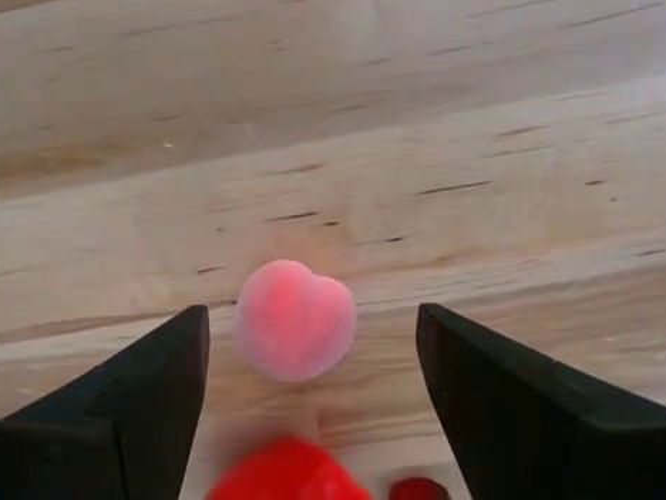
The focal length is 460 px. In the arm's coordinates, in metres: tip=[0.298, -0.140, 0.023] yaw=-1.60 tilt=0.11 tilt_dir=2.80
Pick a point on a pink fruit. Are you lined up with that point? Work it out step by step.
Pink fruit: pixel (296, 305)
Going straight down, the gripper lands at: (314, 272)
Gap right in the picture ≈ -0.005 m
Gap up in the picture ≈ -0.007 m
Picture right, in the arm's axes = (cos(yaw), sin(yaw)) = (cos(-1.60), sin(-1.60)) = (-0.029, -1.000)
Picture up, in the arm's axes = (-sin(yaw), cos(yaw)) = (1.000, -0.029)
Move = gap right · picture right + gap up · picture up = -0.005 · (-0.029, -1.000) + (-0.007) · (1.000, -0.029) = (-0.007, 0.005) m
New position = tip + move = (0.298, -0.140) + (-0.007, 0.005) = (0.291, -0.135) m
Length of the move = √((-0.007)² + 0.005²) = 0.009 m
Lined up (within 0.02 m)? 0.009 < 0.02, so yes
